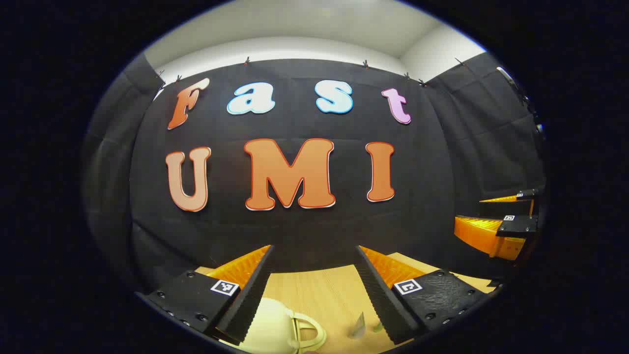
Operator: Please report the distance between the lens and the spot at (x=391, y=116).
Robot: about 28.2 in
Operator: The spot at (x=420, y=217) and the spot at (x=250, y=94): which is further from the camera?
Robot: the spot at (x=420, y=217)
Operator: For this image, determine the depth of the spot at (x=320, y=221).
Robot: about 26.4 in
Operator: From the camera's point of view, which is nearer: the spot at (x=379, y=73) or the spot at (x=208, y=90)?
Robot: the spot at (x=208, y=90)
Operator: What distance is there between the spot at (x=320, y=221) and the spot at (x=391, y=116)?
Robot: about 28.3 in
